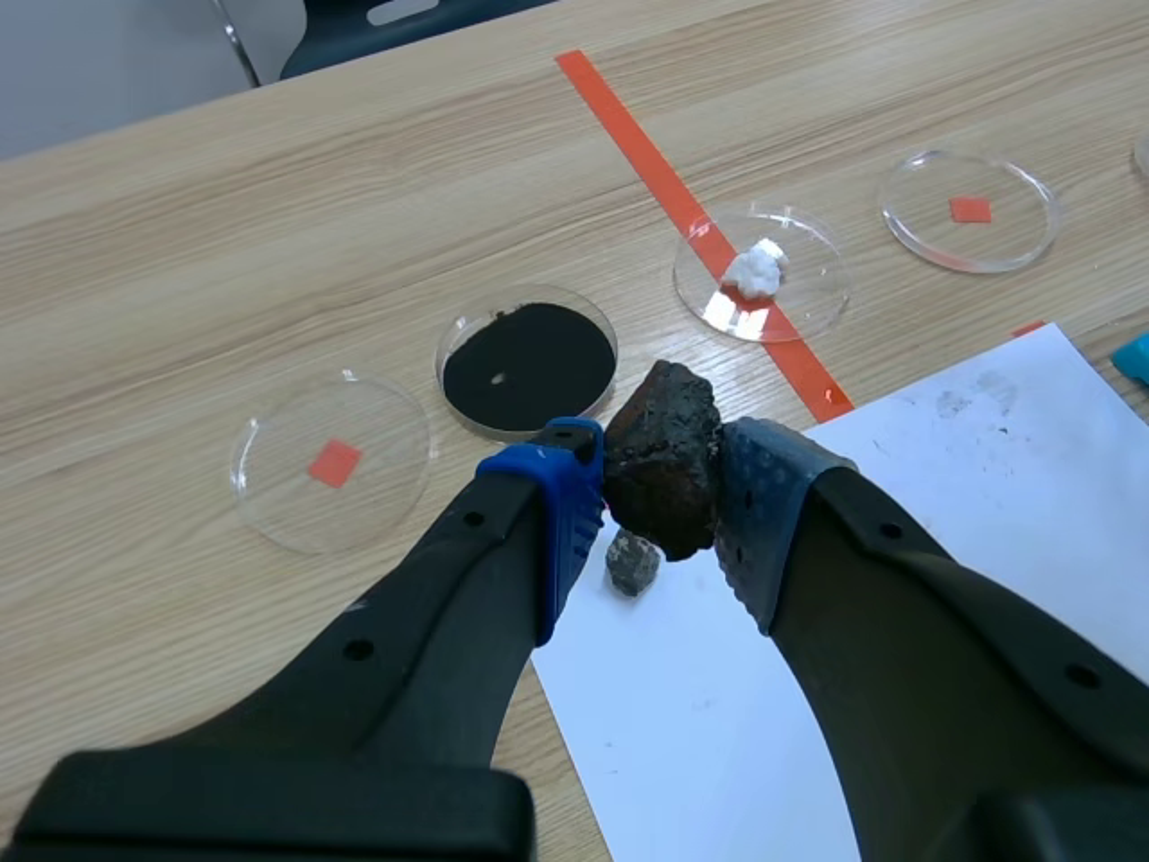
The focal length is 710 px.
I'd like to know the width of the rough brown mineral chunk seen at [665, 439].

0.021 m

